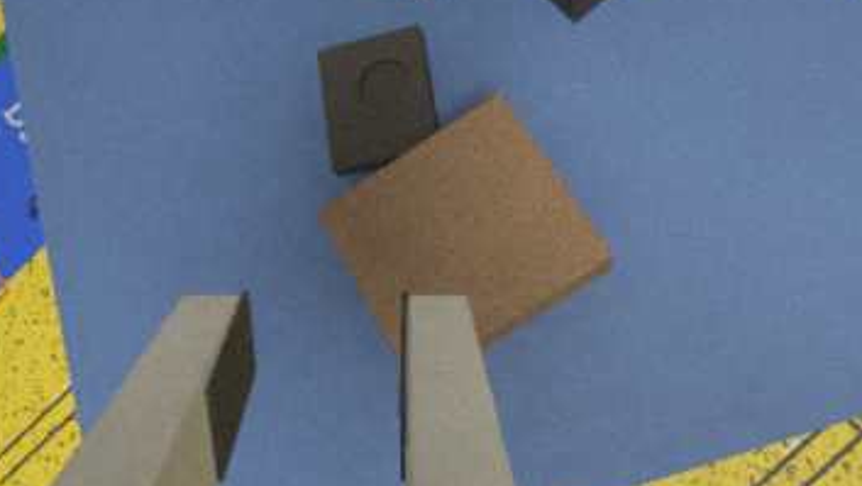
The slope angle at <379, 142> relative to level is 0 deg.
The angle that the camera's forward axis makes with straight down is 17 deg.
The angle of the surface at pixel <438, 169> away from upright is 90 deg.
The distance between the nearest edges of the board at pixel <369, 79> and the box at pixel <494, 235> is 0.005 m.
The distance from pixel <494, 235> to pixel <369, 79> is 0.114 m.
